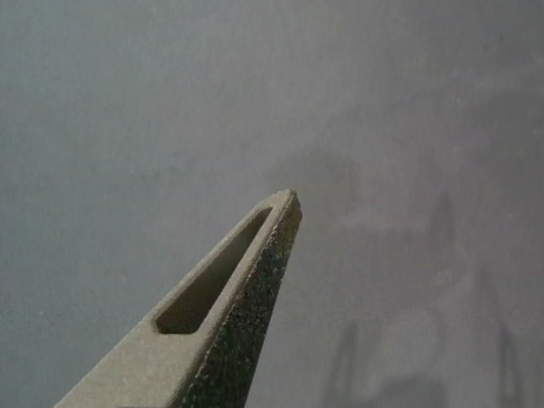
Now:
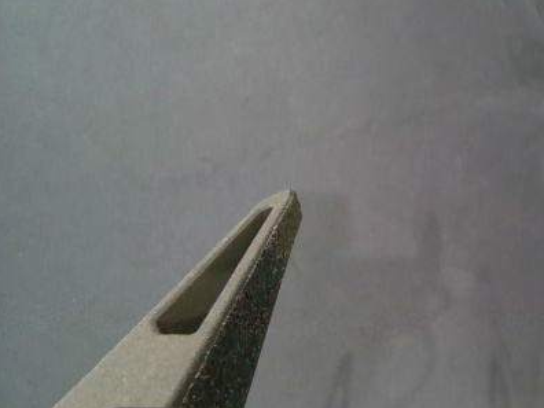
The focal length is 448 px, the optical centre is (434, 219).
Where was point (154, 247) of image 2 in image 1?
[126, 253]
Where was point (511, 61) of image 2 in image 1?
[514, 34]
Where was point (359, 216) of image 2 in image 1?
[347, 213]
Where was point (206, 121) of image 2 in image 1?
[179, 110]
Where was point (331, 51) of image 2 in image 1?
[315, 27]
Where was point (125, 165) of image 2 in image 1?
[91, 162]
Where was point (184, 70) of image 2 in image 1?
[153, 53]
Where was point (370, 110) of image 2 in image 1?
[358, 94]
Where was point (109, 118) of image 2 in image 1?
[71, 109]
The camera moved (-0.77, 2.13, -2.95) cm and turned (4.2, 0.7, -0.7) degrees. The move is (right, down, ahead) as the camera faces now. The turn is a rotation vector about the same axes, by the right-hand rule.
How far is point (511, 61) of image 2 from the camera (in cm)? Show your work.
Match in image 1: (514, 34)
Lens distortion: small
Without the rotation = (514, 34) rotated by (-4.2, -0.7, 0.7) degrees = (508, 73)
Parallax in y = 73 - 61 = 12 px
Pixels from centre = 73 - 219 = -146 px
Depth = (focal length * move down - pixels from centre * move ahead) / parallax = (448 * 2.13 - (-146) * (-2.95)) / 12 = (954.24 - 430.7) / 12 = 523.54 / 12 = 43.6 cm
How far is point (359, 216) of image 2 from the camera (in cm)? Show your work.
Match in image 1: (347, 213)
Lens distortion: small
Without the rotation = (347, 213) rotated by (-4.2, -0.7, 0.7) degrees = (341, 245)
Parallax in y = 245 - 216 = 29 px
Pixels from centre = 245 - 219 = 26 px
Depth = (focal length * move down - pixels from centre * move ahead) / parallax = (448 * 2.13 - 26 * (-2.95)) / 29 = (954.24 - (-76.7)) / 29 = 1030.94 / 29 = 35.5 cm
